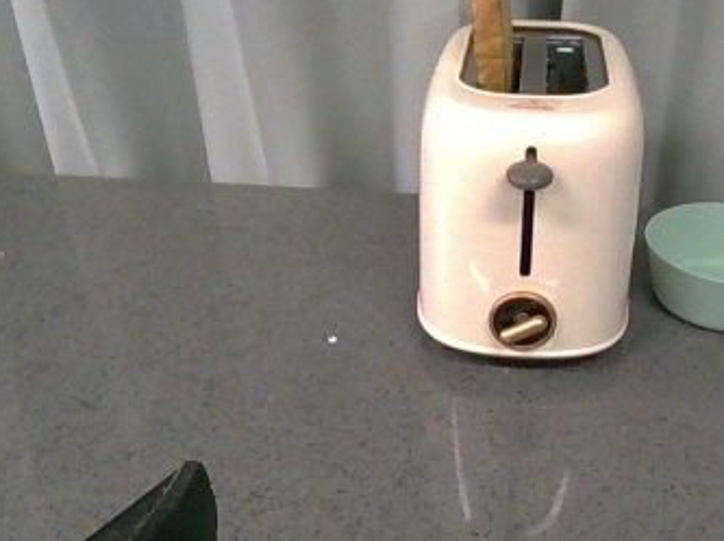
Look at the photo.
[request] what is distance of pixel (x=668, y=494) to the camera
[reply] 43 cm
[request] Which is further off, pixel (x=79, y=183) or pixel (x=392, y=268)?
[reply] pixel (x=79, y=183)
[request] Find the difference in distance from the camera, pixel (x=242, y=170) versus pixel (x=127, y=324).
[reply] 19 cm
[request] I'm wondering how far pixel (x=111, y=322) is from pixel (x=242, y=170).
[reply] 23 cm
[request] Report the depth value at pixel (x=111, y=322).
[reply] 62 cm
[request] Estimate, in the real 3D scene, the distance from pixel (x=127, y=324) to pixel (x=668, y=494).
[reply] 38 cm
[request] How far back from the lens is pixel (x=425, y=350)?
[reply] 56 cm
